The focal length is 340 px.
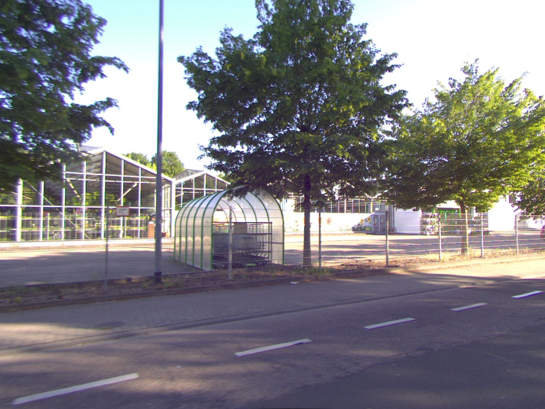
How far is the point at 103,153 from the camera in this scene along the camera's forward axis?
20088 millimetres

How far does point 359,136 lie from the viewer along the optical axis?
343 inches

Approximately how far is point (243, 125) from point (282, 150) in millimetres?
1212

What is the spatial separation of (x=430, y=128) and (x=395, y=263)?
15.1ft

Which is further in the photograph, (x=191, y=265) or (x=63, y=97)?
(x=191, y=265)

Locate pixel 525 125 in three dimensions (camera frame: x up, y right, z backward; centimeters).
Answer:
(264, 880, -1113)

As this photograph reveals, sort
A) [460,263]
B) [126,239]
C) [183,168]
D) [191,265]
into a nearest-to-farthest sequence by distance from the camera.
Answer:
[191,265]
[460,263]
[126,239]
[183,168]

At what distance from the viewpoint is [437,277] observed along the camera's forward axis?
28.2ft

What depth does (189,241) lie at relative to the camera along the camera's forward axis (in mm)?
11411

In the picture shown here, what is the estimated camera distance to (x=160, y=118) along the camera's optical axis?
7.81 m

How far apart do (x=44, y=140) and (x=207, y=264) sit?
15.1 feet

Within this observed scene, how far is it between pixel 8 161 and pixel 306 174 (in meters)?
6.53

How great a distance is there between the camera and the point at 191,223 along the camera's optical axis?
11.0 metres

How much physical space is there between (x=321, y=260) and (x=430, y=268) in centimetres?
338

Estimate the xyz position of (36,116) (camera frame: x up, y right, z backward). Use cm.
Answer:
(147, -407, -610)

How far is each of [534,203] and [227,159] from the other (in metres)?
15.0

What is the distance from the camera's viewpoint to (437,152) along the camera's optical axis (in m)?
11.5

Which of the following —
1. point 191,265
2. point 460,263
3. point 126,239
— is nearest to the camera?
point 191,265

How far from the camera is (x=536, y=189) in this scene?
16.2 metres

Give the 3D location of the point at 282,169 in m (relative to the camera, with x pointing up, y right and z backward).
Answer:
(0.95, 0.30, -9.48)

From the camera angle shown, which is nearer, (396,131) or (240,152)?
(240,152)

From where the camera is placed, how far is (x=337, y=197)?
366 inches

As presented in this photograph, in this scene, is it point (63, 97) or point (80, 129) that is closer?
point (63, 97)
